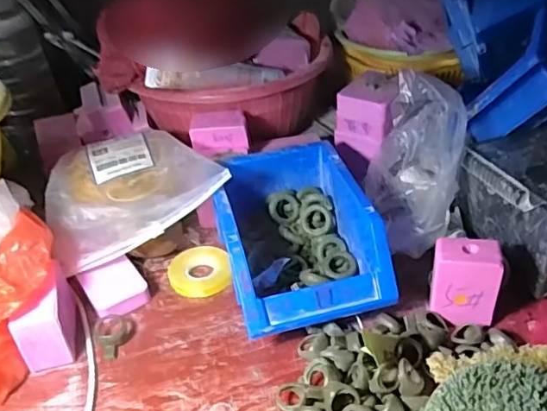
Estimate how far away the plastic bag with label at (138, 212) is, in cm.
52.5
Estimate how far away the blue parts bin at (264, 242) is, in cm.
47.4
